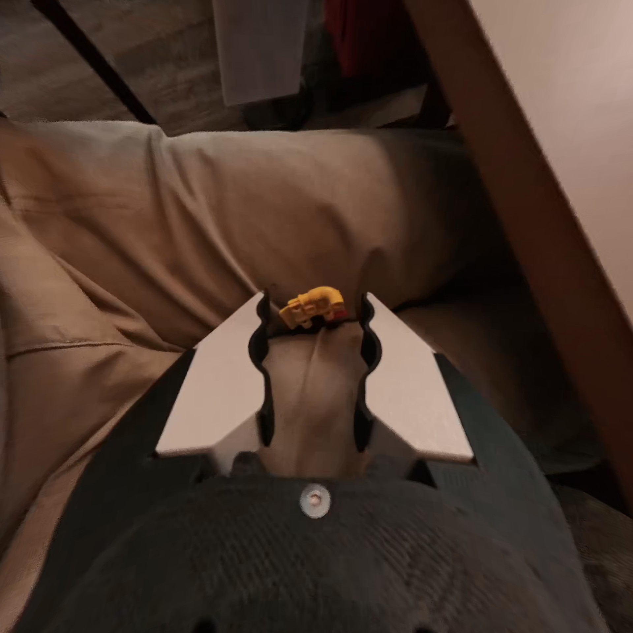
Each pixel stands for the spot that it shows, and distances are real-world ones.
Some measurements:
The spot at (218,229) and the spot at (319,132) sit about 9.3 cm from each other.
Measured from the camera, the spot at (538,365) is 15.6 cm away.
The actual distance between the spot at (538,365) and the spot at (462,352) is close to 4.4 cm.
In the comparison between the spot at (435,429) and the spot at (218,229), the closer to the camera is the spot at (435,429).
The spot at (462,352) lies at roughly 16.0 cm from the camera.
